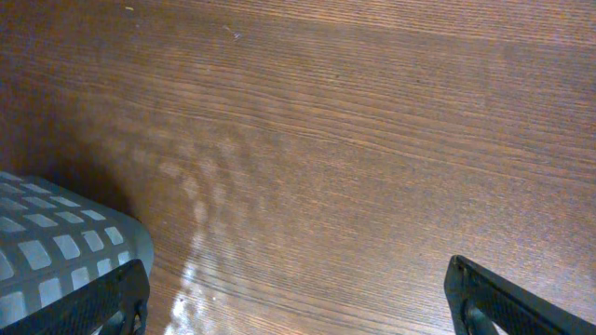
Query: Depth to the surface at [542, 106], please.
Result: 23.4 cm.
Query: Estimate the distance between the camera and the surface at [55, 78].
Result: 33.5 cm.
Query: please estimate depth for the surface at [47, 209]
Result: 24.1 cm.
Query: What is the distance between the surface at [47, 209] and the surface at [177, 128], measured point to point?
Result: 12.5 cm.
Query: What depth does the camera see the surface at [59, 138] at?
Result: 33.6 cm.
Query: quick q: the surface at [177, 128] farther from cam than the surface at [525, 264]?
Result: Yes.
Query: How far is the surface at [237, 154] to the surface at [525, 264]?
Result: 26.1 cm.
